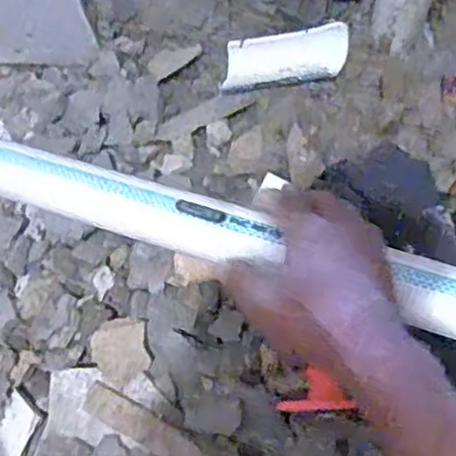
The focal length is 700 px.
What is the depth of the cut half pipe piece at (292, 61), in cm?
65.6
